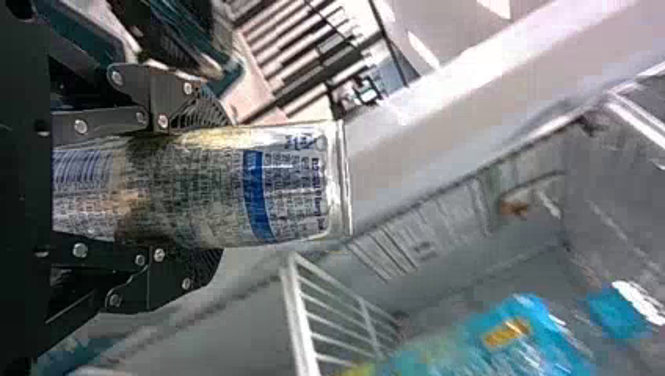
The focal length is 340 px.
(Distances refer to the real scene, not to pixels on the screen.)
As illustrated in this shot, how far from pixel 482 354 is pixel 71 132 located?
239mm

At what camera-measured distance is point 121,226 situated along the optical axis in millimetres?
136

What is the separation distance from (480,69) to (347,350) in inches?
10.54

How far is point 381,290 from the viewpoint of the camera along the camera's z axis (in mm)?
448

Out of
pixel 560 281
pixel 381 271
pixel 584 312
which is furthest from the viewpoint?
pixel 560 281

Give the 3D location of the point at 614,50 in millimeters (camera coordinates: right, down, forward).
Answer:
(197, -97, 241)

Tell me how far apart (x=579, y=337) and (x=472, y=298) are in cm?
33.3

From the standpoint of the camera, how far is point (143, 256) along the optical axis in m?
0.12

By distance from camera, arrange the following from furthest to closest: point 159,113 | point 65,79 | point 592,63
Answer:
point 592,63, point 159,113, point 65,79

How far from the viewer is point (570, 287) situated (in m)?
0.49

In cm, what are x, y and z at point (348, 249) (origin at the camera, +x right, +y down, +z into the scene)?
(1.1, 6.5, 34.8)

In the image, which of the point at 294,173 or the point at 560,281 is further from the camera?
the point at 560,281

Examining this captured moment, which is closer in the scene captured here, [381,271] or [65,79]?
[65,79]

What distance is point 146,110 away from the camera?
127mm

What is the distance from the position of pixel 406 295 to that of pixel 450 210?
0.19 m

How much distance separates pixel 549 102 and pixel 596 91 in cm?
4.0

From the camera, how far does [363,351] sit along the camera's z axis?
351 millimetres

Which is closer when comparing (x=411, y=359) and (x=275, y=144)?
(x=275, y=144)

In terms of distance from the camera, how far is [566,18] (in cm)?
23.2

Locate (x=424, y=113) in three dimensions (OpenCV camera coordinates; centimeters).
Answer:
(6.3, -5.3, 24.9)

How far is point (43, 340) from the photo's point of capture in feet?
0.27

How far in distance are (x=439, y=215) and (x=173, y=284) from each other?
27.2 cm

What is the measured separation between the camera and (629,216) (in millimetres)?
300
